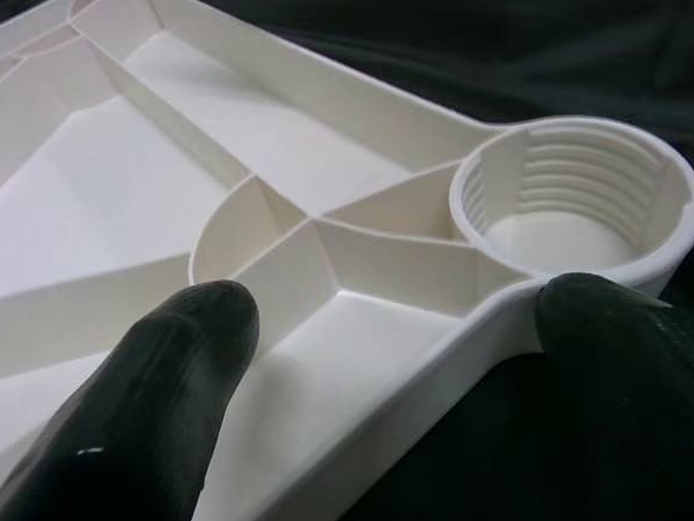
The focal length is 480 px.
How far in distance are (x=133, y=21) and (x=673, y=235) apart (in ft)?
1.041

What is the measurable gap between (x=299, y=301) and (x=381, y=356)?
30mm

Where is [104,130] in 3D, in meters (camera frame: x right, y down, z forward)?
(-0.127, -0.068, 0.253)

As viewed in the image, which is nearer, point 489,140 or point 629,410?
point 629,410

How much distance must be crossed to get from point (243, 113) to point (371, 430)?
0.179 m

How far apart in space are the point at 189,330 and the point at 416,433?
0.065 meters

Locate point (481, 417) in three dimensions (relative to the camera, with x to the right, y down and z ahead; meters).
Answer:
(0.034, 0.040, 0.119)

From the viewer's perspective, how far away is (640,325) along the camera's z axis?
68 mm

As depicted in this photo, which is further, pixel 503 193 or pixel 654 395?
pixel 503 193

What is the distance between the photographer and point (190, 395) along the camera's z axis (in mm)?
70

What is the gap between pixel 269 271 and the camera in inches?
5.27

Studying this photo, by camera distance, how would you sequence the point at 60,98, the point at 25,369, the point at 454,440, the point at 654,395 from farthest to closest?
the point at 60,98, the point at 25,369, the point at 454,440, the point at 654,395

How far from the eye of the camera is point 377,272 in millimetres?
137

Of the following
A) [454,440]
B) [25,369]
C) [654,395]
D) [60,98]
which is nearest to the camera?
[654,395]

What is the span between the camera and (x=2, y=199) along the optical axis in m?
0.232

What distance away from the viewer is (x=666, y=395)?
0.060m

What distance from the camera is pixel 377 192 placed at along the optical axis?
0.144m

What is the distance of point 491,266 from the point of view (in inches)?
4.12

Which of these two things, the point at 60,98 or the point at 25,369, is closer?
the point at 25,369

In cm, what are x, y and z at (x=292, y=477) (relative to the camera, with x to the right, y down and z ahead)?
(-1.0, 4.0, 8.8)

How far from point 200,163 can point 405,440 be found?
0.152 meters

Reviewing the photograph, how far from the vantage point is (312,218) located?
0.139 metres

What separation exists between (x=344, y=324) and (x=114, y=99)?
21.5 centimetres
